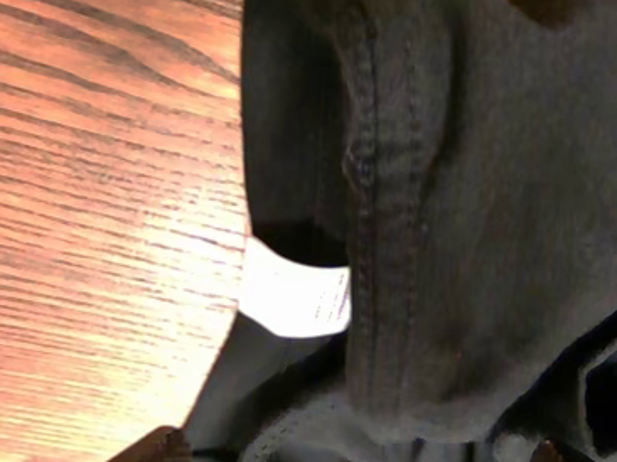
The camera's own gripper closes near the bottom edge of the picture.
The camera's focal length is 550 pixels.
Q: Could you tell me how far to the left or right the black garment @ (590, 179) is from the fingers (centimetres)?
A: The arm's lateral step to align the jaws with the black garment @ (590, 179) is 5.2 cm to the right.
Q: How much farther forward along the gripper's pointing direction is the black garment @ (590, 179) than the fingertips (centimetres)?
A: For the fingertips to be even with the black garment @ (590, 179), the arm must advance 4.8 cm.
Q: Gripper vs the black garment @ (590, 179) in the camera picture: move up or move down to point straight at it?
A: In the wrist camera image, pointing straight at the black garment @ (590, 179) requires the gripper to move up.
